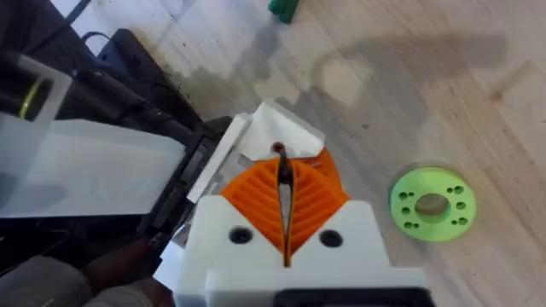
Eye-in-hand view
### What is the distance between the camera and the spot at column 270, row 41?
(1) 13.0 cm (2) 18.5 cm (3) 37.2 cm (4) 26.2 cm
(3) 37.2 cm

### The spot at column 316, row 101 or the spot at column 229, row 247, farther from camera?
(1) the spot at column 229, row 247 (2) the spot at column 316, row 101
(2) the spot at column 316, row 101

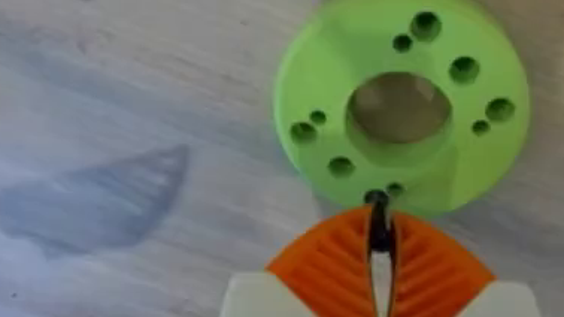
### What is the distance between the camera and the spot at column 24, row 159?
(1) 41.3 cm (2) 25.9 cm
(2) 25.9 cm

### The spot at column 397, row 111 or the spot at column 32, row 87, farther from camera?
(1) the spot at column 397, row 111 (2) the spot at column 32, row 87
(2) the spot at column 32, row 87

